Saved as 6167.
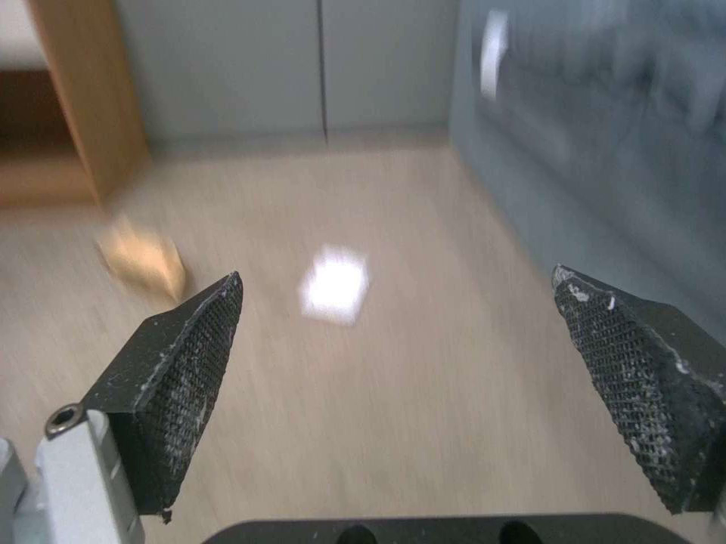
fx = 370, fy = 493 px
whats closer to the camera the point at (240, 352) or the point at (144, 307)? The point at (240, 352)
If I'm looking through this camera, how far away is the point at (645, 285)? 301 mm
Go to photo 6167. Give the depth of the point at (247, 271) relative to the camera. 530 mm
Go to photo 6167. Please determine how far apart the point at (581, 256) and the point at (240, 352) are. 382 mm
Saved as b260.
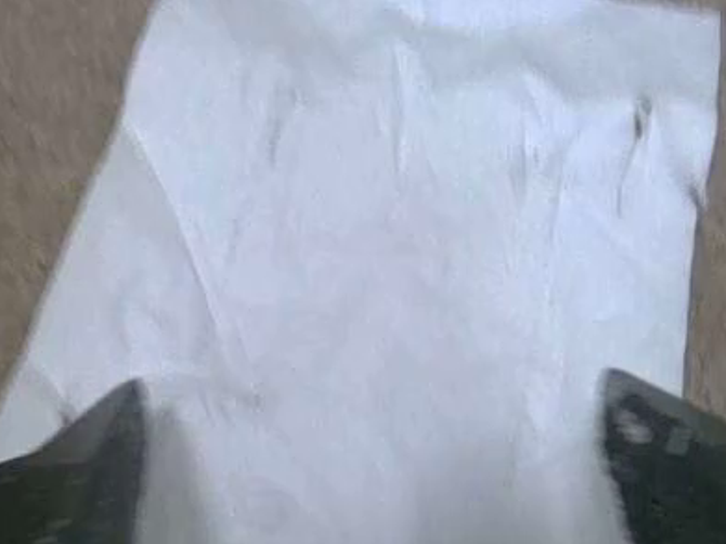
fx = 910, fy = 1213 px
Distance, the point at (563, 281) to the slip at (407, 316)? 27 mm
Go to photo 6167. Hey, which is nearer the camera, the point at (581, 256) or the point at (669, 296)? The point at (669, 296)
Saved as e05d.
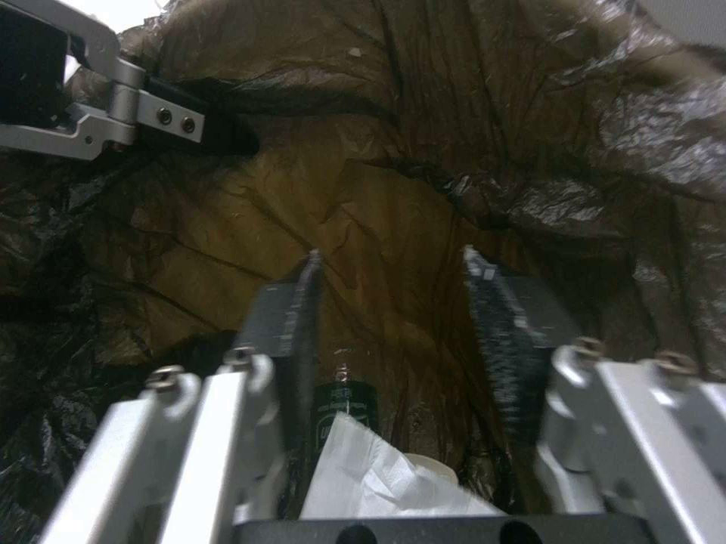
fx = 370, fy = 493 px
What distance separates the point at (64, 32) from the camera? 150 mm
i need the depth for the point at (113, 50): 160 mm
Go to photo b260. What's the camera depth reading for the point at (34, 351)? 150 mm
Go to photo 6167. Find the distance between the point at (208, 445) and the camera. 351 mm
